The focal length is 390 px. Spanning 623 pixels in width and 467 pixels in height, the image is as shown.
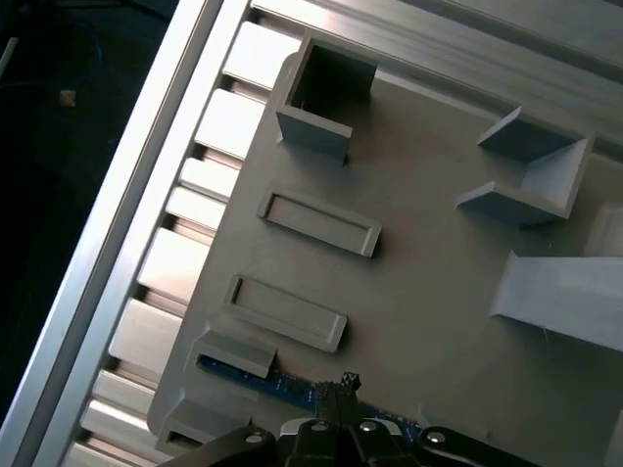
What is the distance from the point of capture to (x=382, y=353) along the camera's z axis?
0.19 meters

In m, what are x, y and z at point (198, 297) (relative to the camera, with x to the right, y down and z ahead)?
(-0.057, 0.032, 0.194)

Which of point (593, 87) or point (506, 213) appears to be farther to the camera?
point (593, 87)

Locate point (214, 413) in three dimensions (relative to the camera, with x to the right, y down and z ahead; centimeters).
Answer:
(-4.7, 8.7, 18.5)

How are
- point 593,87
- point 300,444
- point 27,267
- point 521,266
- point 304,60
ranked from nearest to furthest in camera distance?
point 300,444 → point 304,60 → point 521,266 → point 593,87 → point 27,267

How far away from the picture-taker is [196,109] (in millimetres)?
206

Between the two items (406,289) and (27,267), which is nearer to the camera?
(406,289)

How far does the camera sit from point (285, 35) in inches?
8.17

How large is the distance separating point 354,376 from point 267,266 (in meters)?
0.07

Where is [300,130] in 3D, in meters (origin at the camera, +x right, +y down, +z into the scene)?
(-0.005, -0.045, 0.170)

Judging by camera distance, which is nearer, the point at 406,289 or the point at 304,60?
the point at 304,60

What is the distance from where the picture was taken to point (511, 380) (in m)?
0.19

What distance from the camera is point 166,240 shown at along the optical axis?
0.20 m

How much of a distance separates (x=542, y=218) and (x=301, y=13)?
15.9cm

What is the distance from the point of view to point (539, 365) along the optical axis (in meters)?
0.19

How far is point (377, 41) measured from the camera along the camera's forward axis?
0.21m

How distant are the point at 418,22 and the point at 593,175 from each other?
0.392ft

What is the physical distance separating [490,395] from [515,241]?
77 mm

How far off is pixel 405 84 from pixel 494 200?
8.0cm

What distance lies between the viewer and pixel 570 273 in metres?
0.14

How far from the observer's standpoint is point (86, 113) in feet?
3.32

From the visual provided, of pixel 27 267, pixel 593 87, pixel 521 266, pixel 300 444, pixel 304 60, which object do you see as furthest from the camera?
pixel 27 267

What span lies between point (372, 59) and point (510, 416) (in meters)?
0.18
